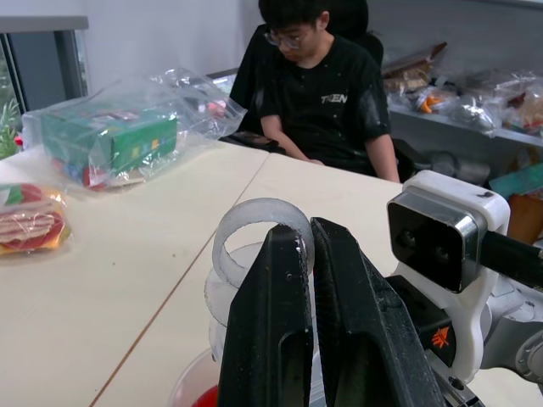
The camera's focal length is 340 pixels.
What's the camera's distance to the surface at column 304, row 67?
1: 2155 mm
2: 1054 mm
2
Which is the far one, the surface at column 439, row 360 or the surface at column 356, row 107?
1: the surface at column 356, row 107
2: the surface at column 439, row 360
1
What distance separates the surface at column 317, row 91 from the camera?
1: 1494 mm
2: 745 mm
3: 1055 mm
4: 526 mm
3
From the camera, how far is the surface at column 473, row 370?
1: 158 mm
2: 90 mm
1
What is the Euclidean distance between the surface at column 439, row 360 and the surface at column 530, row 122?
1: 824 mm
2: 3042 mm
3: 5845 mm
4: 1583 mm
4
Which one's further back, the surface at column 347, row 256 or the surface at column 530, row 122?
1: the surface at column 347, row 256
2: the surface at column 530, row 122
2
